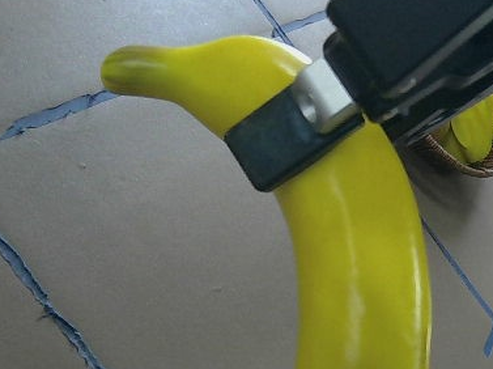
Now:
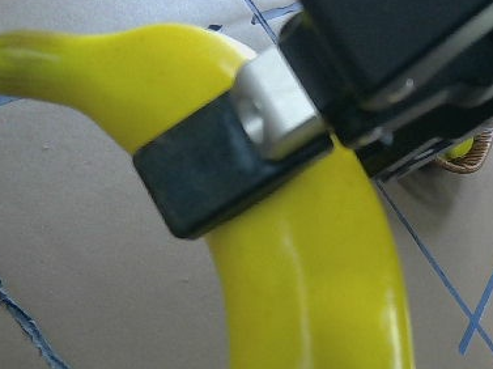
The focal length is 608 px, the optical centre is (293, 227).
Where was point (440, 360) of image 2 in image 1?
[465, 363]
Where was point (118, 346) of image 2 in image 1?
[157, 355]
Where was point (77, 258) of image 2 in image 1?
[116, 271]
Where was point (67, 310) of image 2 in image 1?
[109, 322]
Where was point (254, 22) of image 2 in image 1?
[274, 35]
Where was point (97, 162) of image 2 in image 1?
[131, 178]
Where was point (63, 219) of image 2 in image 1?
[102, 234]
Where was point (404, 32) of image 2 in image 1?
moved
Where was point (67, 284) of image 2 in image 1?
[108, 296]
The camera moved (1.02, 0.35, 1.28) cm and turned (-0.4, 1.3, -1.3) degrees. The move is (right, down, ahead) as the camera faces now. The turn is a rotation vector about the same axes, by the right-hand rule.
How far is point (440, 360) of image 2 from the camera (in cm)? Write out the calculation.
In image 1: (465, 363)
Lens distortion: small
With the camera's turn undone = (465, 363) rotated by (0.4, -1.3, 1.3) degrees = (447, 361)
Parallax in x = 447 - 440 = 7 px, too small to triangulate
Depth by eye ~ 58.3 cm
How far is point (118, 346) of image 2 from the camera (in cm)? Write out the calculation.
In image 1: (157, 355)
Lens distortion: small
With the camera's turn undone = (157, 355) rotated by (0.4, -1.3, 1.3) degrees = (140, 348)
Parallax in x = 140 - 118 = 22 px
Pixels from centre = 140 - 293 = -153 px
Depth = (focal length * move right - pixels from centre * move ahead) / parallax = (608 * 1.02 - (-153) * 1.28) / 22 = (620.16 - (-195.84)) / 22 = 816 / 22 = 37.1 cm
